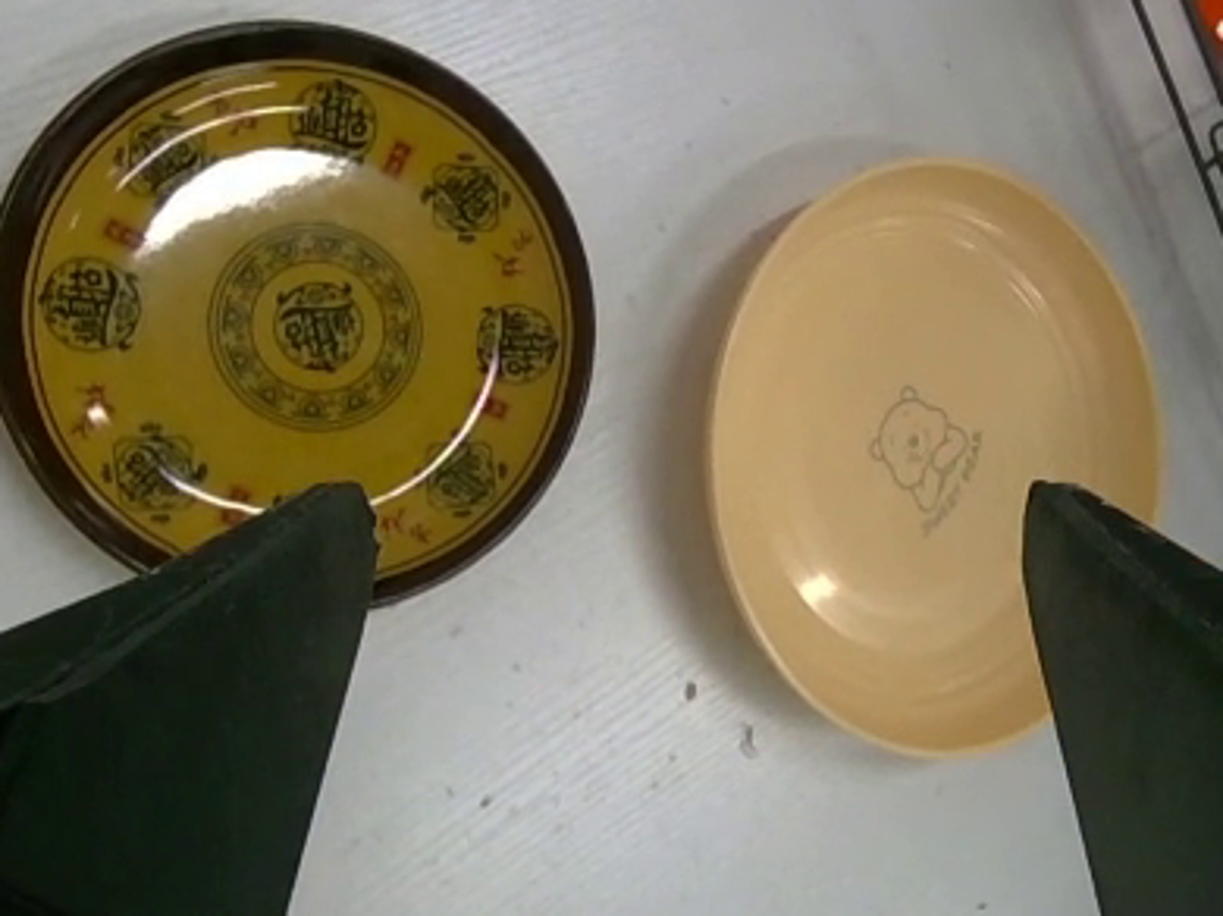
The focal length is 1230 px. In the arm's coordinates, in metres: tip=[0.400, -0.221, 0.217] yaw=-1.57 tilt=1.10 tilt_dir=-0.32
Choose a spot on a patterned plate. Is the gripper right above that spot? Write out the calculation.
Patterned plate: at (293, 265)
Going straight down, the gripper lands at: (308, 519)
Offset right in the picture ≈ -0.008 m
Offset up in the picture ≈ 0.065 m
Picture right, in the arm's axes = (cos(yaw), sin(yaw)) = (cos(-1.57), sin(-1.57)) = (0.001, -1.000)
Picture up, in the arm's axes = (-sin(yaw), cos(yaw)) = (1.000, 0.001)
Move = offset right * picture right + offset up * picture up = -0.008 * (0.001, -1.000) + 0.065 * (1.000, 0.001) = (0.065, 0.008) m
Target = tip + move = (0.400, -0.221) + (0.065, 0.008) = (0.465, -0.213) m
Length of the move = sqrt(0.065^2 + 0.008^2) = 0.065 m
Lined up (within 0.02 m)? 0.065 >= 0.02, so no
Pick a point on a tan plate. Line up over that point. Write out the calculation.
Tan plate: at (932, 356)
Going straight down, the gripper lands at: (308, 519)
Offset right in the picture ≈ 0.210 m
Offset up in the picture ≈ 0.056 m
Picture right, in the arm's axes = (cos(yaw), sin(yaw)) = (cos(-1.57), sin(-1.57)) = (0.001, -1.000)
Picture up, in the arm's axes = (-sin(yaw), cos(yaw)) = (1.000, 0.001)
Move = offset right * picture right + offset up * picture up = 0.210 * (0.001, -1.000) + 0.056 * (1.000, 0.001) = (0.056, -0.210) m
Target = tip + move = (0.400, -0.221) + (0.056, -0.210) = (0.456, -0.431) m
Length of the move = sqrt(0.056^2 + (-0.210)^2) = 0.217 m
Lined up already (within 0.02 m)? 0.217 >= 0.02, so no
